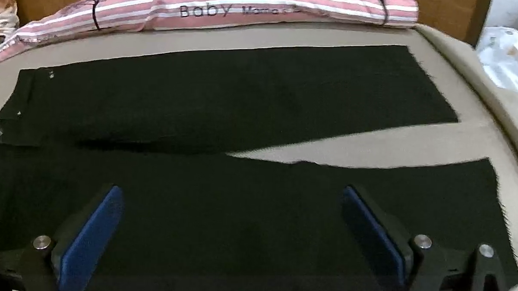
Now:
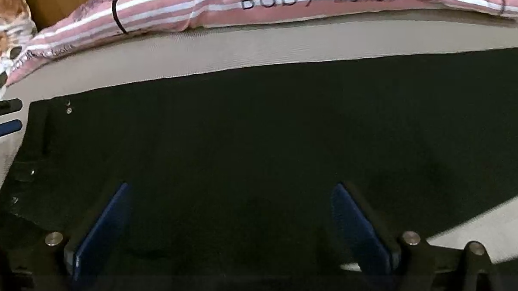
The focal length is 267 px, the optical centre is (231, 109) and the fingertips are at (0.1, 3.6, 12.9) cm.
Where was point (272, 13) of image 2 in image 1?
[199, 20]
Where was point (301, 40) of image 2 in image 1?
[216, 39]
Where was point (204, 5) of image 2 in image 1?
[156, 13]
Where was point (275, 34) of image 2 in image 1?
[200, 36]
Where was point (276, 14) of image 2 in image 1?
[202, 22]
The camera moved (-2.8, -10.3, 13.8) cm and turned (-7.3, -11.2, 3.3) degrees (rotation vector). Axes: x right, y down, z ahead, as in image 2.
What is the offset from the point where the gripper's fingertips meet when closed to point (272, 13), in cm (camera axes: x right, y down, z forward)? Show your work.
In image 1: (199, 20)
Lens distortion: small
Without the rotation = (199, 20) rotated by (7.3, 11.2, -3.3) degrees = (245, -18)
Disparity in y = -18 - 13 = -31 px
Pixels from centre = -18 - 109 = -127 px
Depth = (focal length · move down - pixels from centre · move ahead) / disparity = (267 · (-10.3) - (-127) · 13.8) / (-31) = (-2750.1 - (-1752.6)) / (-31) = -997.5 / (-31) = 32.2 cm
Right of the camera ≈ 5.2 cm
Down from the camera ≈ -12.4 cm
Offset = (right, down, depth) - fingertips = (5.2, -12.4, 32.2) - (0.1, 3.6, 12.9) = (5.1, -16.0, 19.3) cm
If I closed now, would that point be between the fingertips? no
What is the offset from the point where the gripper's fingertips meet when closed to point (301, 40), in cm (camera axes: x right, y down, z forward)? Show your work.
In image 1: (216, 39)
Lens distortion: small
Without the rotation = (216, 39) rotated by (7.3, 11.2, -3.3) degrees = (264, 0)
Disparity in y = 0 - 40 = -40 px
Pixels from centre = 0 - 109 = -109 px
Depth = (focal length · move down - pixels from centre · move ahead) / disparity = (267 · (-10.3) - (-109) · 13.8) / (-40) = (-2750.1 - (-1504.2)) / (-40) = -1245.9 / (-40) = 31.1 cm
Right of the camera ≈ 8.6 cm
Down from the camera ≈ -8.5 cm
Offset = (right, down, depth) - fingertips = (8.6, -8.5, 31.1) - (0.1, 3.6, 12.9) = (8.5, -12.1, 18.2) cm
If I closed now, would that point be between the fingertips? no
